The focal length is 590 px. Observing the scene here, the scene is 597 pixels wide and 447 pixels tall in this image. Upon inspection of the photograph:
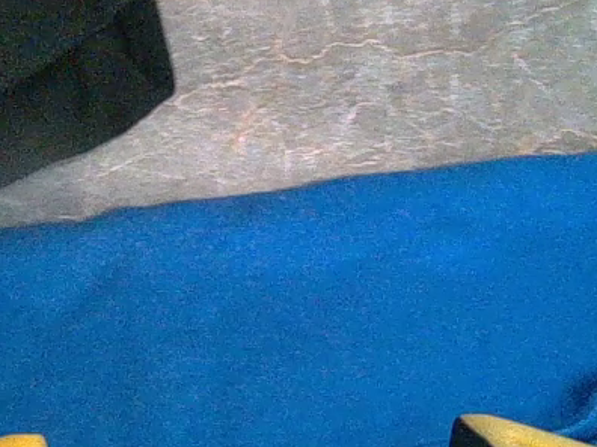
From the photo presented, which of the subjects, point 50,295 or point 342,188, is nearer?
point 50,295

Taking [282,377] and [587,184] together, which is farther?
[587,184]

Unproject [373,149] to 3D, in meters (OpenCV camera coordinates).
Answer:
(0.028, -0.028, 0.230)

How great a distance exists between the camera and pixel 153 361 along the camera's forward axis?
0.633ft

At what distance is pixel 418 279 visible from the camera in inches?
9.38

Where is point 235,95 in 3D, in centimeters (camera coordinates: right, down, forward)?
(-2.2, -4.5, 20.7)

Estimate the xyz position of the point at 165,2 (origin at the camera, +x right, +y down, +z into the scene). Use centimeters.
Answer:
(-4.5, -7.4, 19.6)

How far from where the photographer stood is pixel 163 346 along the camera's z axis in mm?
195

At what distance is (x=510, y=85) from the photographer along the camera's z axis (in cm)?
25.7

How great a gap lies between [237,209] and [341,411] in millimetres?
85

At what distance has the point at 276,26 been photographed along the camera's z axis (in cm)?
21.3

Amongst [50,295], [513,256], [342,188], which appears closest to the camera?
[50,295]

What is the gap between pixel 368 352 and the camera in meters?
0.229

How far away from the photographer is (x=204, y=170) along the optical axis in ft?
0.665

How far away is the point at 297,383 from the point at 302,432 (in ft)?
0.059

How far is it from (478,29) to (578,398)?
0.163m

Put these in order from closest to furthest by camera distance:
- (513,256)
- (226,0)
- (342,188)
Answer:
(226,0)
(342,188)
(513,256)

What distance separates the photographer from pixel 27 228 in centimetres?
17.8

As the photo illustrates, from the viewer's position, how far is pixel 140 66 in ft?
0.578

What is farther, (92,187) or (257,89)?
(257,89)

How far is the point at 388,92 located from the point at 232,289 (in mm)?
97

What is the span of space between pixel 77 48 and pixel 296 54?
0.082 m

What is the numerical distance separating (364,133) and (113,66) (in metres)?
0.099
